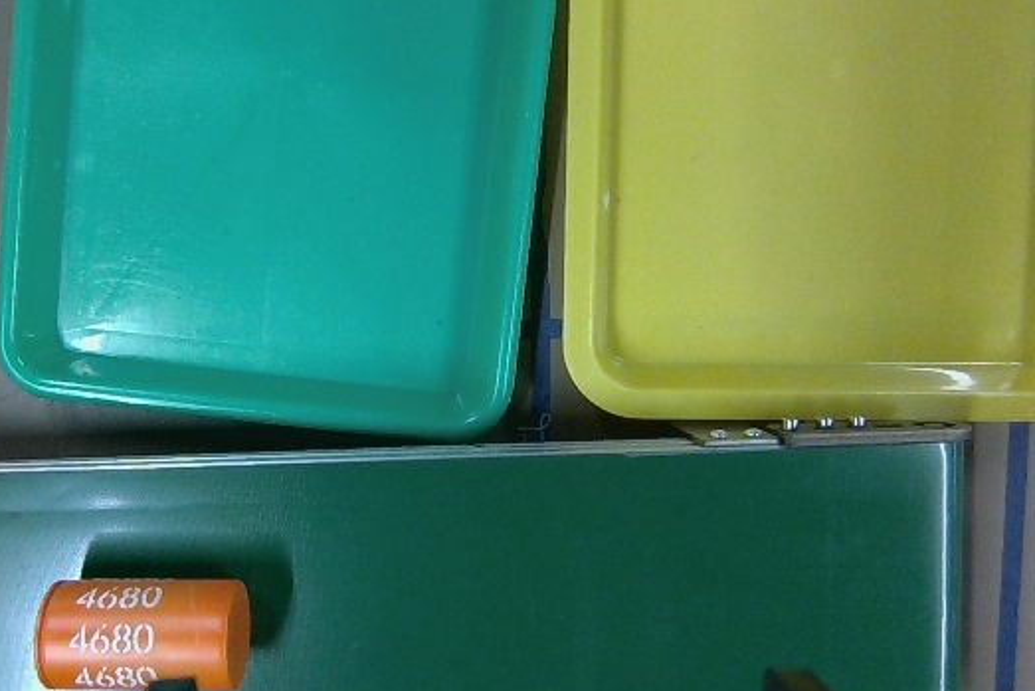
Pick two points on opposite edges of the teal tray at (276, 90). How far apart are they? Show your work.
True span ≈ 25.1 cm
Edge pixels: (8, 127), (535, 164)
Span in pixels = √((535 − 8)² + (164 − 127)²) = 528 px
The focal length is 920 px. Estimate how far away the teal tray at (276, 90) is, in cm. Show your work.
Distance from the camera = focal length × true span ÷ span in pixels = 920 × 25.1 ÷ 528 = 43.7 cm
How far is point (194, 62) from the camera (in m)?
0.454
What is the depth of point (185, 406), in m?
0.446
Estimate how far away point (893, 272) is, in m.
0.449
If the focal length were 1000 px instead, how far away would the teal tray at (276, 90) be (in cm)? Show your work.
Distance from the camera = focal length × true span ÷ span in pixels = 1000 × 25.1 ÷ 528 = 47.5 cm
